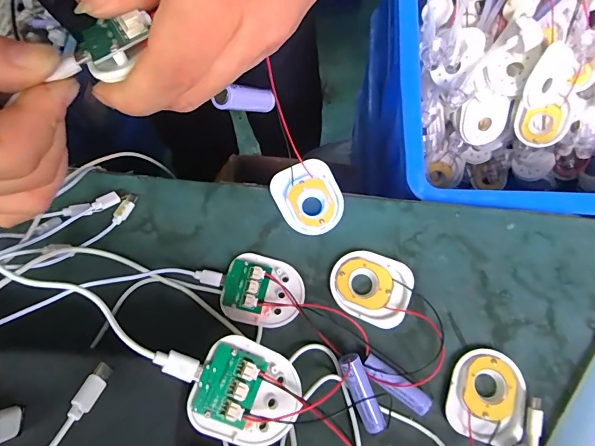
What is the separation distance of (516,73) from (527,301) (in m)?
0.23

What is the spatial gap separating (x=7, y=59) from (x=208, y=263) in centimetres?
19.3

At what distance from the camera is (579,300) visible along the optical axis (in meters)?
0.30

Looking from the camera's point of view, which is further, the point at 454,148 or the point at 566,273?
the point at 454,148

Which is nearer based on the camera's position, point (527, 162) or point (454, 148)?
point (454, 148)

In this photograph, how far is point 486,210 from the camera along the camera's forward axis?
0.32 m

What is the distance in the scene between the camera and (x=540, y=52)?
15.07 inches

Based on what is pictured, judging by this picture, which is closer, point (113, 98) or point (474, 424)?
point (113, 98)

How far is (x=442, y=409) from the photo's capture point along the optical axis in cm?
27.2

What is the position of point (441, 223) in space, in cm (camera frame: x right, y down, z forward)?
(11.2, 0.1, 31.4)

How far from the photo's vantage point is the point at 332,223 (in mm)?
304

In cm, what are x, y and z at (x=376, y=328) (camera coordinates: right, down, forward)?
(5.6, 7.5, 28.5)

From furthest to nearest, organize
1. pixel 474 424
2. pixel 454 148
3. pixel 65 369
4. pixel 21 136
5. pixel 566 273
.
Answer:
pixel 454 148 → pixel 566 273 → pixel 474 424 → pixel 65 369 → pixel 21 136

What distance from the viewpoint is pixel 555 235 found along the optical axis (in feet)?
1.02

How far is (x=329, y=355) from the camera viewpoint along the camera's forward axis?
0.28 m

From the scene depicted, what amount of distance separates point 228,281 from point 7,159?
0.588 feet

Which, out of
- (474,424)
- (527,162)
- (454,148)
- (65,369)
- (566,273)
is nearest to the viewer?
(65,369)

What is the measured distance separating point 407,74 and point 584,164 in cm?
28.2

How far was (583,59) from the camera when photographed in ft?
1.23

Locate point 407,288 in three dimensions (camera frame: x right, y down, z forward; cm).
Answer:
(8.0, 4.8, 29.1)

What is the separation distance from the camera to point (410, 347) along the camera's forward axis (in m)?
0.29

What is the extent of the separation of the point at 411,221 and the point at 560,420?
0.16 metres

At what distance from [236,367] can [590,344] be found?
25.2 cm
